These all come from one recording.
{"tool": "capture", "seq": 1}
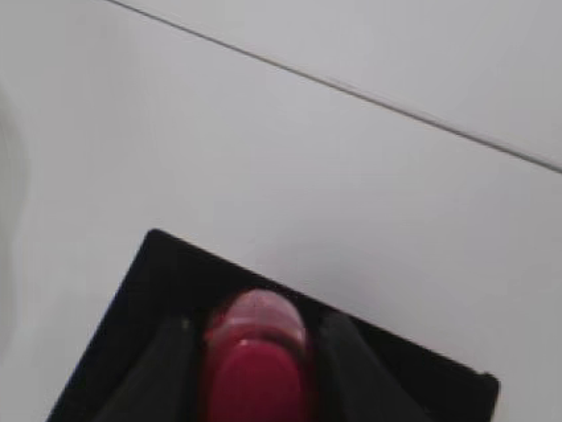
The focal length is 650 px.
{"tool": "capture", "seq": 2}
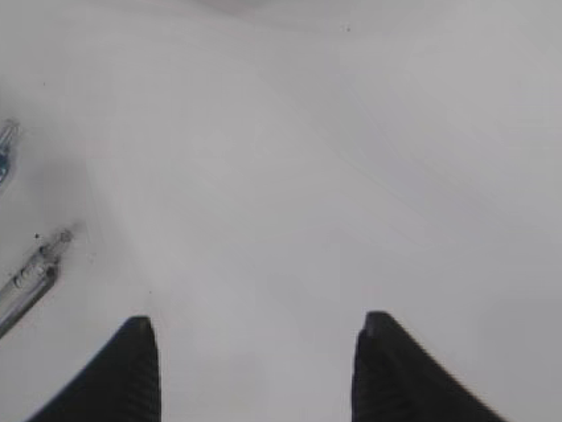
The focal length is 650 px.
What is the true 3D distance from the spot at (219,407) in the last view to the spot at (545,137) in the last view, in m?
0.190 m

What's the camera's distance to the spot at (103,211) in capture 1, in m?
0.245 m

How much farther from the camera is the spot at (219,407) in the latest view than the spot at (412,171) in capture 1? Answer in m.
0.057 m

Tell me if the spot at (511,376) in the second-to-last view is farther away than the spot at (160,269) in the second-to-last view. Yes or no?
yes

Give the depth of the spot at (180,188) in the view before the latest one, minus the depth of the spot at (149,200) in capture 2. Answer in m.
-0.048 m

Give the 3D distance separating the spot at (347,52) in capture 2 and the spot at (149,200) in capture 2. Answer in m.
0.111 m

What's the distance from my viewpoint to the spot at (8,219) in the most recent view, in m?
0.300 m

